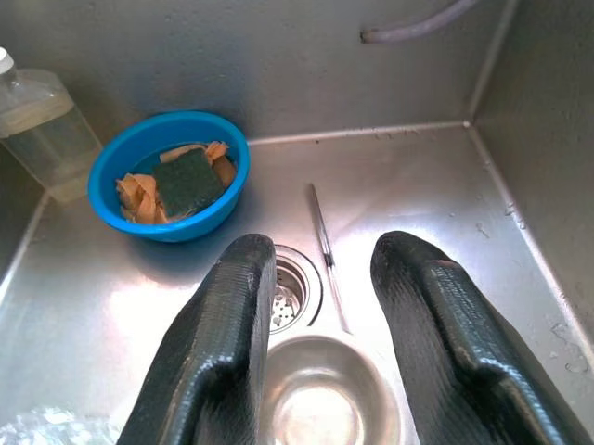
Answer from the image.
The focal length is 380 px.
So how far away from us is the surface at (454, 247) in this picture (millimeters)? 365
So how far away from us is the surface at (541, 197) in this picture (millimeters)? 339
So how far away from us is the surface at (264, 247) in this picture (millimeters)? 88
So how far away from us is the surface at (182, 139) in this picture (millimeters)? 433
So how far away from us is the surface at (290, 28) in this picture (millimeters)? 351
